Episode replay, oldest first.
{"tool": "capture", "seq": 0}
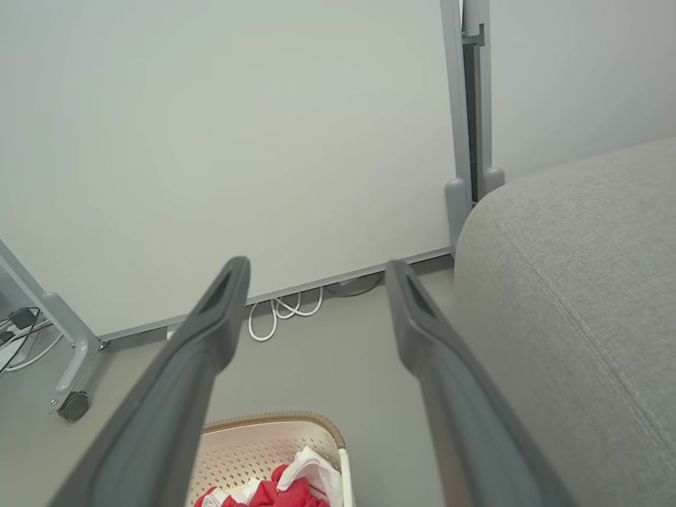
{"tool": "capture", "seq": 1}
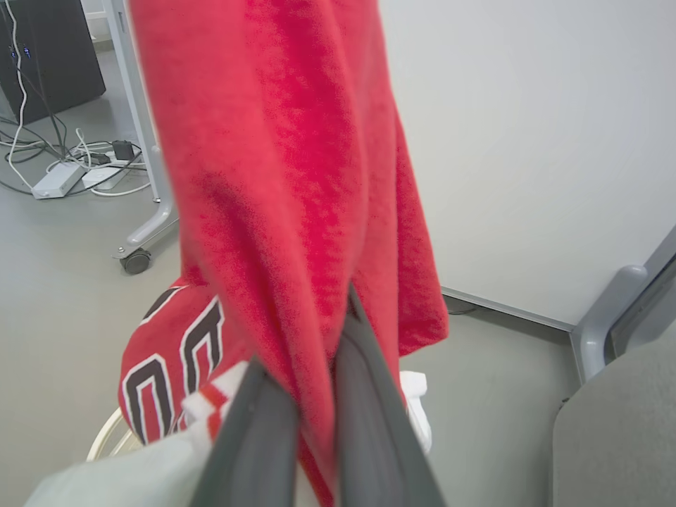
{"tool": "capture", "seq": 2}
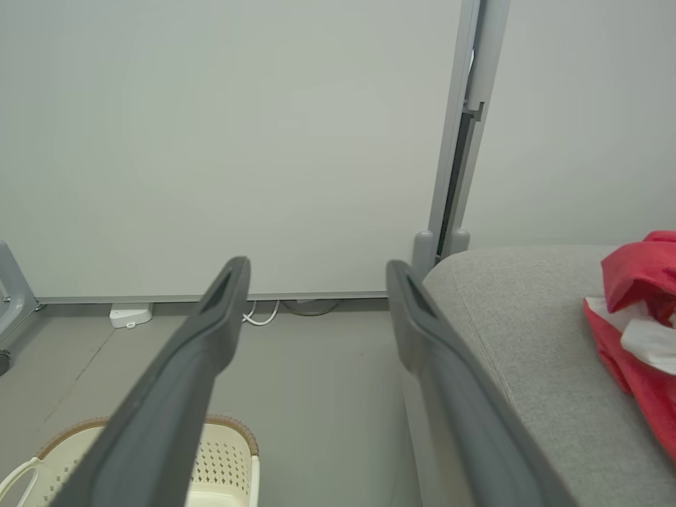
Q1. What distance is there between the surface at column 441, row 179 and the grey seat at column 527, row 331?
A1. 41.5 centimetres

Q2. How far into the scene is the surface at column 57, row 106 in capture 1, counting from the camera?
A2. 144.3 centimetres

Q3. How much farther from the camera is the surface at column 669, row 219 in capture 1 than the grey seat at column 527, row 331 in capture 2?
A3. 15.6 centimetres

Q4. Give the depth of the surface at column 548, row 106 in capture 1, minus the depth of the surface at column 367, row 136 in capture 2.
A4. -17.1 centimetres

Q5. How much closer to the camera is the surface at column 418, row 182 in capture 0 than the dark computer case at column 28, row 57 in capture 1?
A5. 56.3 centimetres

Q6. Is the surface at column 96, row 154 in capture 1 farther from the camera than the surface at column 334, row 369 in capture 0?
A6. yes

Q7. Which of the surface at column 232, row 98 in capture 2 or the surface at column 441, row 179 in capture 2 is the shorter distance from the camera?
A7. the surface at column 232, row 98 in capture 2

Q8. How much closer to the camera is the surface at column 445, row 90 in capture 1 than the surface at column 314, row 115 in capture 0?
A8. 10.7 centimetres

